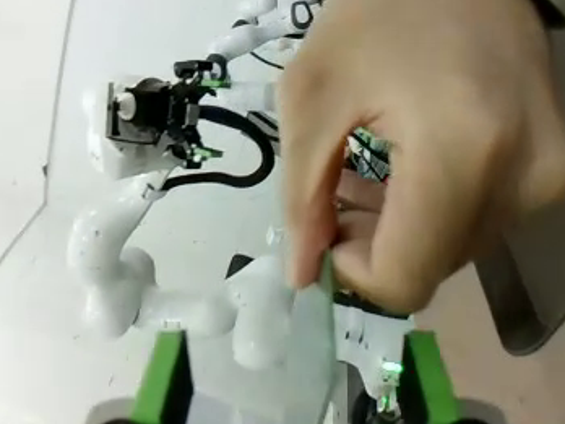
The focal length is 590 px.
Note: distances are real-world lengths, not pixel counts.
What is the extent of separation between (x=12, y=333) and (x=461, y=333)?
3.126 meters

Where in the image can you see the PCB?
(281, 413)

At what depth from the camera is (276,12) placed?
7.270 ft

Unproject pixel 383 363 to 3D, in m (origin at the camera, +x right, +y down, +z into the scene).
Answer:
(0.198, 0.297, 1.104)

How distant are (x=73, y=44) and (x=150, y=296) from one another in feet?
9.059

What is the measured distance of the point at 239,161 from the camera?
12.381 feet

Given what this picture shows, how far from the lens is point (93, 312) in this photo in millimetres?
1136

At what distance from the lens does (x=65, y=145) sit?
3838 millimetres

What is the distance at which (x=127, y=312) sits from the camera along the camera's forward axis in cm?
115.4

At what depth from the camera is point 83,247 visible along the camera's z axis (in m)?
1.069

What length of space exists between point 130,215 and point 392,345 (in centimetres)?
56.5

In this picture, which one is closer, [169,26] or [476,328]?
[476,328]

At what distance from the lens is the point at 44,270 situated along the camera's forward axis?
144.92 inches

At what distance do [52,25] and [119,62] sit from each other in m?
0.510

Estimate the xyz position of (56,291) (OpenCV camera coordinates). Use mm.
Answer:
(-1475, 525, 3575)

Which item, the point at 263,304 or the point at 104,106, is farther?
the point at 263,304

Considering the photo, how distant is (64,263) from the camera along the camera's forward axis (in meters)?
3.793
